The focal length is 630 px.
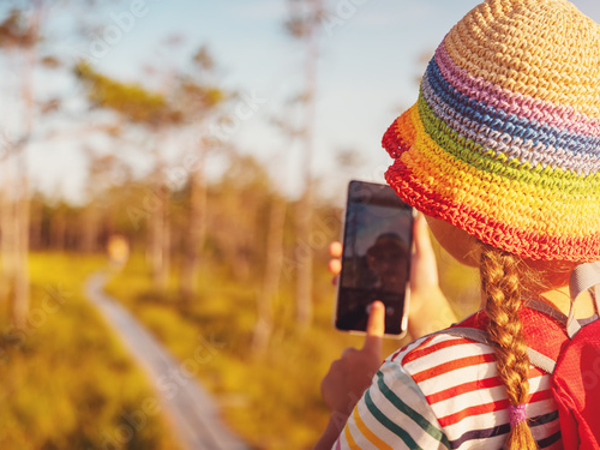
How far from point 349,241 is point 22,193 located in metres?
15.0

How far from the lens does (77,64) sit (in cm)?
1260

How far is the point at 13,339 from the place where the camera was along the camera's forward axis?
12.5 meters

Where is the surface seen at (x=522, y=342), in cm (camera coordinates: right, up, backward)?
(34, -18, -99)

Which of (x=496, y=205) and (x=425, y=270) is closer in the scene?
(x=496, y=205)

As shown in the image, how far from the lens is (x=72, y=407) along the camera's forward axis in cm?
859

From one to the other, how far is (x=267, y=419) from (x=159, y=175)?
11496 millimetres

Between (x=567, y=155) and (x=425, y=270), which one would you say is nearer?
(x=567, y=155)

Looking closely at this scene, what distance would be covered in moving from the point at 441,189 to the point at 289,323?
15.6 meters

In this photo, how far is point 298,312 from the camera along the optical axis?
1648 centimetres

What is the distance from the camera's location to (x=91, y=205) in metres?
48.6

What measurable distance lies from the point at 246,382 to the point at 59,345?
401 cm

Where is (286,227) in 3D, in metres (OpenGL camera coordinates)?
(-0.50, -0.08, -21.51)

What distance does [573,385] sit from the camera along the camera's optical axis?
3.21 ft

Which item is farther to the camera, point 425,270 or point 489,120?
point 425,270

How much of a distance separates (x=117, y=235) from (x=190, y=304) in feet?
117

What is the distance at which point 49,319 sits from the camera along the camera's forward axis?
1528 centimetres

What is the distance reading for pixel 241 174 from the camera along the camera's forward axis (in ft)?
94.2

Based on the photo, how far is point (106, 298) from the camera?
23.7 metres

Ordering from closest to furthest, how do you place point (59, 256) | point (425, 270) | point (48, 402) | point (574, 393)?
point (574, 393) → point (425, 270) → point (48, 402) → point (59, 256)

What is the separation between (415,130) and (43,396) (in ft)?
30.1

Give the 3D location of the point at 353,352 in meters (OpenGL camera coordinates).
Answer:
(0.12, -0.30, -1.47)

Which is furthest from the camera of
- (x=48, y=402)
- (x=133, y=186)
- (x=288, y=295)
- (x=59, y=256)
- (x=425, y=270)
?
(x=59, y=256)
